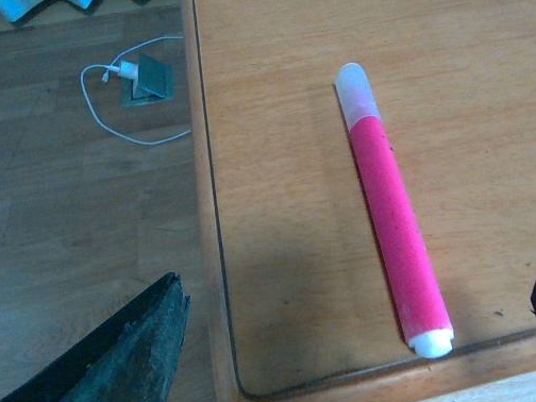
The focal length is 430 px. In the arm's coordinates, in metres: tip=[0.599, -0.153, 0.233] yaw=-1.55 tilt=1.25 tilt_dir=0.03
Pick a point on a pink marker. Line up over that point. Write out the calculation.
Pink marker: at (397, 233)
Where the gripper would land: (343, 368)
Gap right in the picture ≈ 0.020 m
Gap up in the picture ≈ 0.041 m
Picture right, in the arm's axes = (cos(yaw), sin(yaw)) = (cos(-1.55), sin(-1.55)) = (0.021, -1.000)
Picture up, in the arm's axes = (-sin(yaw), cos(yaw)) = (1.000, 0.021)
Move = gap right × picture right + gap up × picture up = 0.020 × (0.021, -1.000) + 0.041 × (1.000, 0.021) = (0.041, -0.019) m
New position = tip + move = (0.599, -0.153) + (0.041, -0.019) = (0.640, -0.172) m
Distance to move = √(0.041² + (-0.019)²) = 0.045 m
Lined up before moving (within 0.02 m)? 0.045 ≥ 0.02, so no
